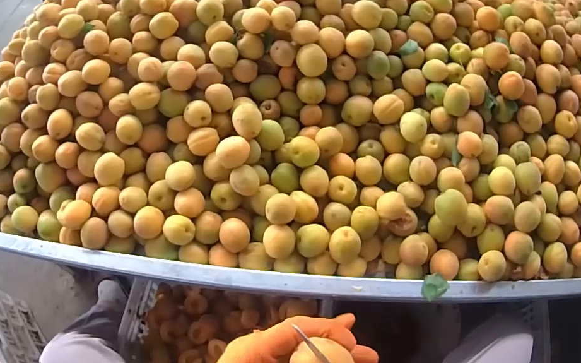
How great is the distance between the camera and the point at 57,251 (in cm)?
47.6

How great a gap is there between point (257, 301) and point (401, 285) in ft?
1.082

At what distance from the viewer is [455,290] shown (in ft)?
1.538

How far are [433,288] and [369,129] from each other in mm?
252

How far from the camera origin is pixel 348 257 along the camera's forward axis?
49.3 centimetres

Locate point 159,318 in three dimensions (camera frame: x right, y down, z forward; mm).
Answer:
(-236, 256, 657)

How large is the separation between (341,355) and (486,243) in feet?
1.182

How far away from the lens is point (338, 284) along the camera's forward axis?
0.476 metres

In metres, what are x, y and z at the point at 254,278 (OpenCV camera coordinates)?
(-0.043, 0.119, 0.466)

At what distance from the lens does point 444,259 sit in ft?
1.595

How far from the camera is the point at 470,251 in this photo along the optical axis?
0.518 meters

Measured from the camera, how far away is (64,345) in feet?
1.448

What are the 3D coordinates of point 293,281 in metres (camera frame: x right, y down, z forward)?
(0.006, 0.123, 0.467)

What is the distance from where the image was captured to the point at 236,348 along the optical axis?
0.242 metres

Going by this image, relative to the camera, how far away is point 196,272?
0.475 m
